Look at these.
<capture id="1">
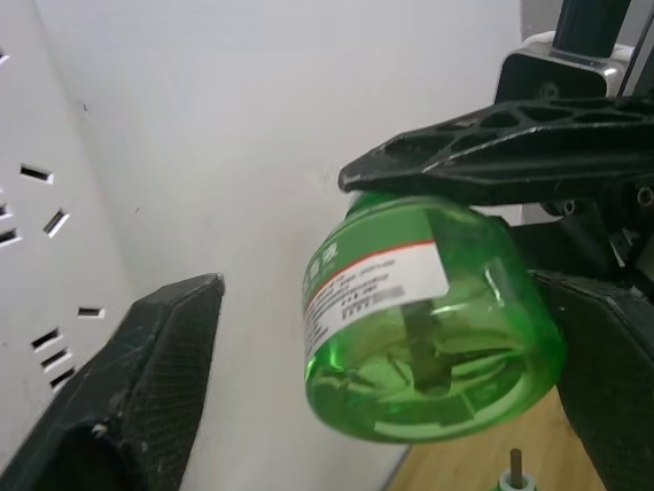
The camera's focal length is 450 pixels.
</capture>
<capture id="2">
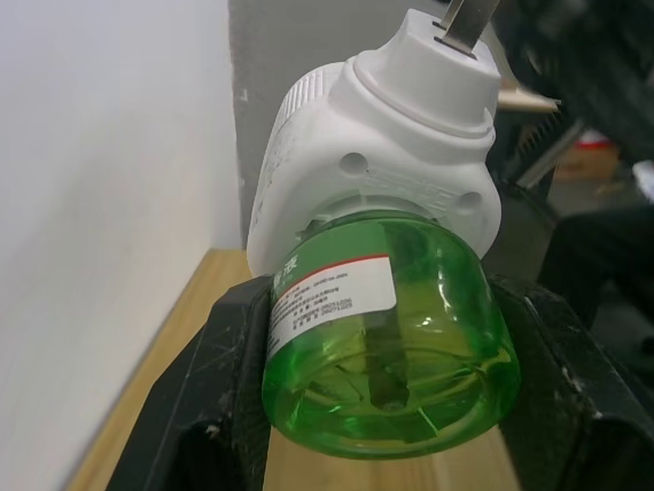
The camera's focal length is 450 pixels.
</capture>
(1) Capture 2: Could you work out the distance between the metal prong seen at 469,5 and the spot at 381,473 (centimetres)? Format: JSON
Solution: {"answer_cm": 28.1}
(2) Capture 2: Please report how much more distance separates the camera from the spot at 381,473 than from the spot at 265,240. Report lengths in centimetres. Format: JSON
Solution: {"answer_cm": 18.9}
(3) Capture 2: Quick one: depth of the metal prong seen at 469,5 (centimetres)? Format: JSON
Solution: {"answer_cm": 8.3}
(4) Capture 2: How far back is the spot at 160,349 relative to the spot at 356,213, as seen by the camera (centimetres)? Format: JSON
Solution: {"answer_cm": 32.0}
